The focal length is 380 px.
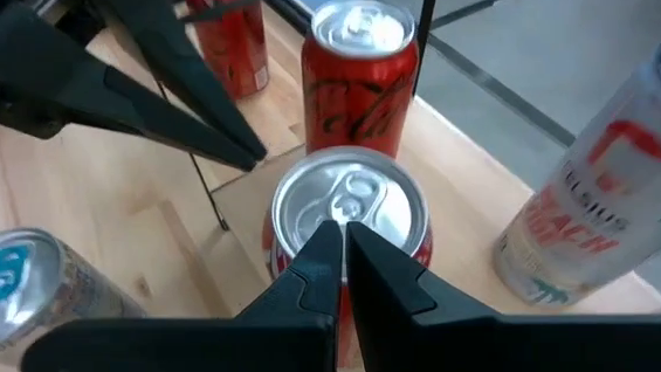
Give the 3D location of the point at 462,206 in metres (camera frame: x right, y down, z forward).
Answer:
(0.096, 0.015, 0.280)

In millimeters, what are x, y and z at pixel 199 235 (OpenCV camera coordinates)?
(-110, 41, 314)

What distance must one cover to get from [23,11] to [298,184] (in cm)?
9.2

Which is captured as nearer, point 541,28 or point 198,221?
point 198,221

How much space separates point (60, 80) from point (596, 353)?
12.4 cm

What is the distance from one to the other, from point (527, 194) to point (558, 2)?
7.810ft

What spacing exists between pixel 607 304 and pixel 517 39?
203.6cm

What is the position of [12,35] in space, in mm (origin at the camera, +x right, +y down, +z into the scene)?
(-78, -37, 88)

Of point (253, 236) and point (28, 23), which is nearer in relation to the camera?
point (28, 23)

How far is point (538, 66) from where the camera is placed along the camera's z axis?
5.939 feet

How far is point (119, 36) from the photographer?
12.2 cm

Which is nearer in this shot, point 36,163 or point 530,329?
point 530,329

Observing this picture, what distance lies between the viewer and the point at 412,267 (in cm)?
7.6

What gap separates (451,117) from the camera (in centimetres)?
160.5

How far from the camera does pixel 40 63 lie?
94 mm

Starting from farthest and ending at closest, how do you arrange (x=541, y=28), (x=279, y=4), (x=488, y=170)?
(x=541, y=28)
(x=279, y=4)
(x=488, y=170)

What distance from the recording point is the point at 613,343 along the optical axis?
0.036 m

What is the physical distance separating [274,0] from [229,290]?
400mm

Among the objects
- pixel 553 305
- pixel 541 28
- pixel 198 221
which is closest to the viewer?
pixel 553 305

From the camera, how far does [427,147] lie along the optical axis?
1.028ft

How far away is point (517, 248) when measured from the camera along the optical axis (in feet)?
0.730

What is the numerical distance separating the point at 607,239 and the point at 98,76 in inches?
8.01

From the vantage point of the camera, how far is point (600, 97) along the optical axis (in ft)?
5.489
